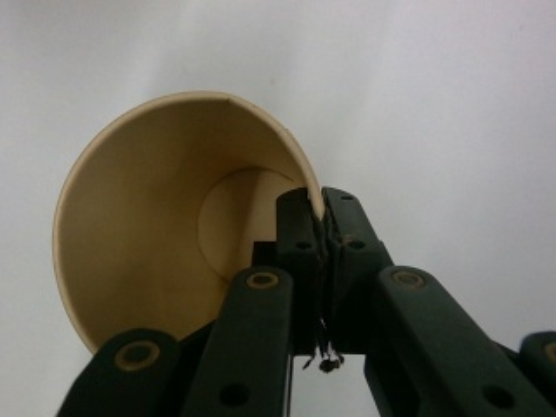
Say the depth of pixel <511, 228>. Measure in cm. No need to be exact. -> 16 centimeters.
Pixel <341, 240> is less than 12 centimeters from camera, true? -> Yep.
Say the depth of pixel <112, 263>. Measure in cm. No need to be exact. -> 10 centimeters.
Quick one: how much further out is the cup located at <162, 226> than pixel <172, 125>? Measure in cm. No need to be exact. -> 5 centimeters.
